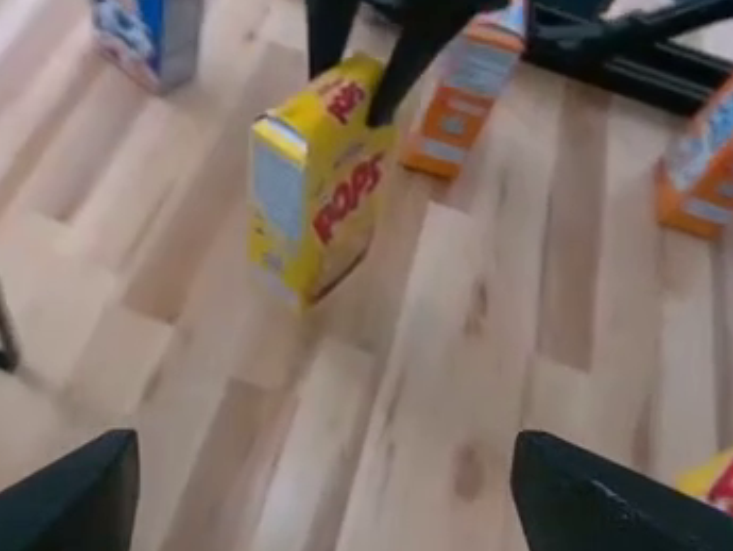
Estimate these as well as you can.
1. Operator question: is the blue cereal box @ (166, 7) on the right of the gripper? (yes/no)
No.
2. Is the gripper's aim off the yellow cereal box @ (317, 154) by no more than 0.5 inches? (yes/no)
No.
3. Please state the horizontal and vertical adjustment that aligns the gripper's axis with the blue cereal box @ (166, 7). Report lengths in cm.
Left 8.3 centimetres, up 11.1 centimetres.
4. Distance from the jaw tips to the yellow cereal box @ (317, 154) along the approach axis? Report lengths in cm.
22.7 centimetres.
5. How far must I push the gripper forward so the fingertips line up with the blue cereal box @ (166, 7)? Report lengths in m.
0.418 metres.
